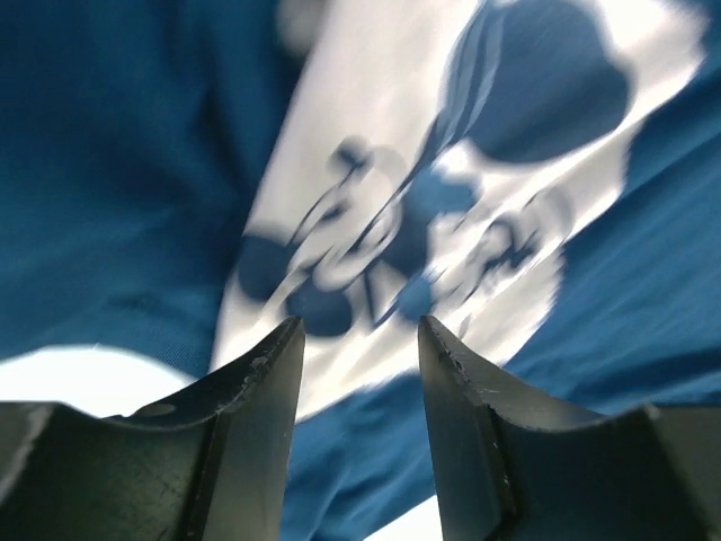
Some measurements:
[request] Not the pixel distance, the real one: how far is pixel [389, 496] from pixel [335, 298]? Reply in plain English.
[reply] About 171 mm apart.
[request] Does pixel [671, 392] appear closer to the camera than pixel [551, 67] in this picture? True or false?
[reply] False.
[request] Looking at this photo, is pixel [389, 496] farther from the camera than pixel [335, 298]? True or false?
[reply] True.
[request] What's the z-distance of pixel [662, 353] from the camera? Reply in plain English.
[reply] Approximately 249 mm.
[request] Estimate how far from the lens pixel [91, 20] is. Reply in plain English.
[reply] It's roughly 112 mm from the lens.
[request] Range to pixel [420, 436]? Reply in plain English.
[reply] I'd say 247 mm.
